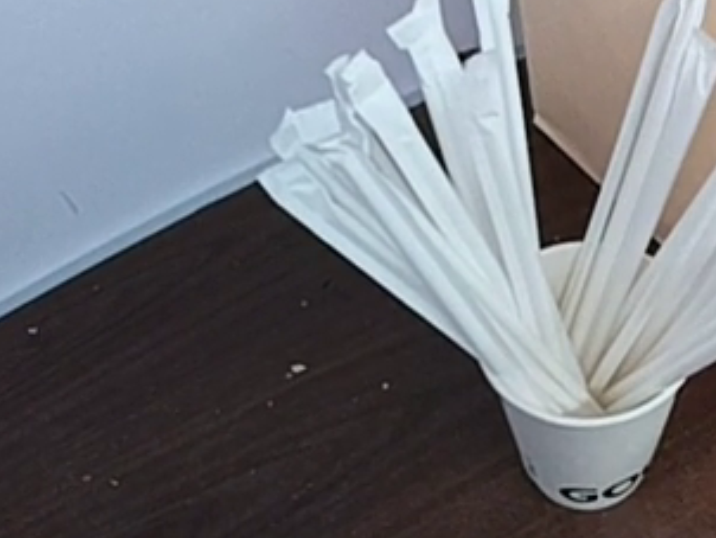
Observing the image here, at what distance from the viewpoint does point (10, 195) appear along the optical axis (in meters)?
0.543

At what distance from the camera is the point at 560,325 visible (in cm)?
31.6

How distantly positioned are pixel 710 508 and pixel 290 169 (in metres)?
0.257

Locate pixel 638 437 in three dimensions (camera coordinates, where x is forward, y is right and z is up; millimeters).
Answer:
(293, 110, -65)

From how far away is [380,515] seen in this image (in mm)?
387

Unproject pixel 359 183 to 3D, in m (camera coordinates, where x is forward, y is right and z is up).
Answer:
(0.243, 0.000, 0.026)

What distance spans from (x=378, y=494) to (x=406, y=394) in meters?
0.061

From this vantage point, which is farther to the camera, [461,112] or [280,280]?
[280,280]

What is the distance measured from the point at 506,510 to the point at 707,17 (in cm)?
24.7

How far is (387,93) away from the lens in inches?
9.86

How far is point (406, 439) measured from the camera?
1.354ft

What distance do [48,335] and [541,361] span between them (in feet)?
1.221

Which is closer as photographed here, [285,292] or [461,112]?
[461,112]

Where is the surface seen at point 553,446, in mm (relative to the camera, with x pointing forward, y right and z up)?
(303, 77, -70)

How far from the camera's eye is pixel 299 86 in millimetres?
589

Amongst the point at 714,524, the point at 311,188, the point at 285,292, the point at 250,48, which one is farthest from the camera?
the point at 250,48

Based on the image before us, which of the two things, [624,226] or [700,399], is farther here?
[700,399]

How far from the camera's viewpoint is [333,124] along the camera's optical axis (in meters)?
0.228

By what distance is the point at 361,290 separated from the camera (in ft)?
1.605

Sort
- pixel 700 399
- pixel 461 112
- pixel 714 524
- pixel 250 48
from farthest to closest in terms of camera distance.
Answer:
pixel 250 48 > pixel 700 399 > pixel 714 524 > pixel 461 112

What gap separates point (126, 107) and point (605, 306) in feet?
1.230

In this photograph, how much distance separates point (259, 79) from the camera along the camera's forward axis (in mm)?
574

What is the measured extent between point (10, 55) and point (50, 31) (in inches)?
1.22
